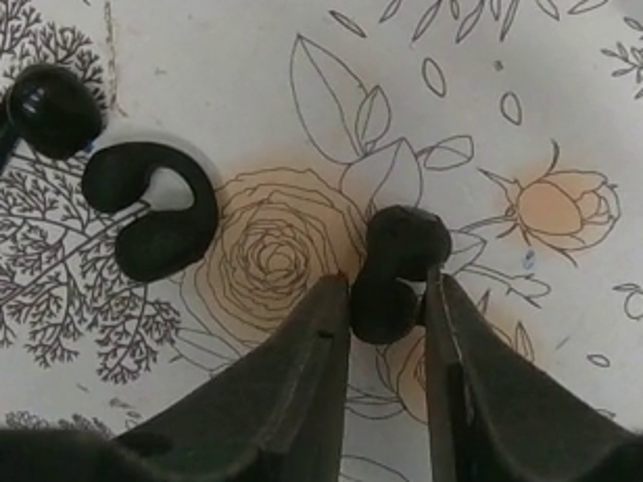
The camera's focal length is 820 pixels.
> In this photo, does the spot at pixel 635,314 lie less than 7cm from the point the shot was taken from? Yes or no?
no
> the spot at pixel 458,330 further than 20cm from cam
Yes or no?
no
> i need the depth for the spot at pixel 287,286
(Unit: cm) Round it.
17cm
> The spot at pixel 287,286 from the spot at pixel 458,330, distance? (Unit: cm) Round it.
6cm
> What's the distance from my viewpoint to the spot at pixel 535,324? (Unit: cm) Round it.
16cm
